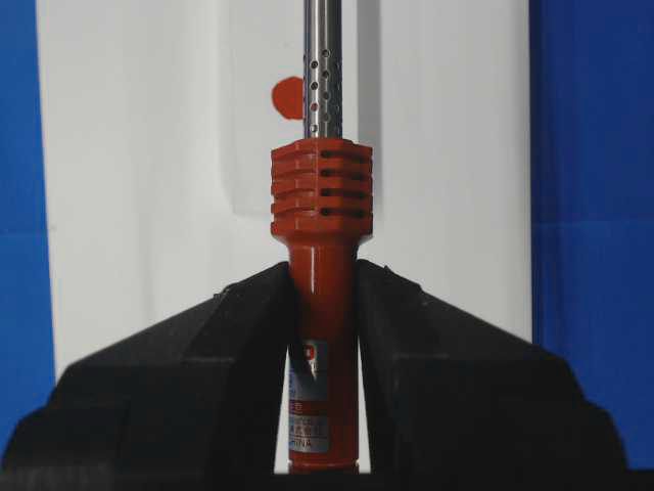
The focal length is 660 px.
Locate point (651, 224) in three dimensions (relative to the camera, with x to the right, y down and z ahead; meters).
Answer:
(0.158, -0.015, 0.319)

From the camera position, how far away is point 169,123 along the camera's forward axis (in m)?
0.300

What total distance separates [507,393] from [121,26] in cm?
27.4

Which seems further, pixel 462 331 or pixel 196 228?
pixel 196 228

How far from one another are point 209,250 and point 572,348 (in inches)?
7.03

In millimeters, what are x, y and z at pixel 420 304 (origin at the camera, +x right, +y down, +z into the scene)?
(17, 8, 114)

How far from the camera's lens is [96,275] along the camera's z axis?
11.84 inches

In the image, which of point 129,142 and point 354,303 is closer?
point 354,303

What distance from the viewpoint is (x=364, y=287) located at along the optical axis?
134mm

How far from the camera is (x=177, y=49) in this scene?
0.983ft

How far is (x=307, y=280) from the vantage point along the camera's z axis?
151 mm

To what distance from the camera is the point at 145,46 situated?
29.9 cm

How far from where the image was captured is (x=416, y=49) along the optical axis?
0.306 m

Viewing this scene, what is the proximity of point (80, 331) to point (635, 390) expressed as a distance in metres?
0.263

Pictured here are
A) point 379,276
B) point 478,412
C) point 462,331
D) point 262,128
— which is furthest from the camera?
point 262,128

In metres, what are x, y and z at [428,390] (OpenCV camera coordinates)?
(0.013, 0.016, 0.079)

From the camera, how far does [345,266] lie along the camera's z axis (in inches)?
5.99

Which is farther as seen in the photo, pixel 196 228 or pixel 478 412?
pixel 196 228

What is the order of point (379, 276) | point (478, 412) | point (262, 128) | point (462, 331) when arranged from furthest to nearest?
1. point (262, 128)
2. point (379, 276)
3. point (462, 331)
4. point (478, 412)

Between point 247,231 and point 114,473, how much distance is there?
0.785ft

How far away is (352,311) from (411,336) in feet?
0.185

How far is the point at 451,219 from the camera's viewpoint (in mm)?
309

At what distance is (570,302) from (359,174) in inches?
7.98
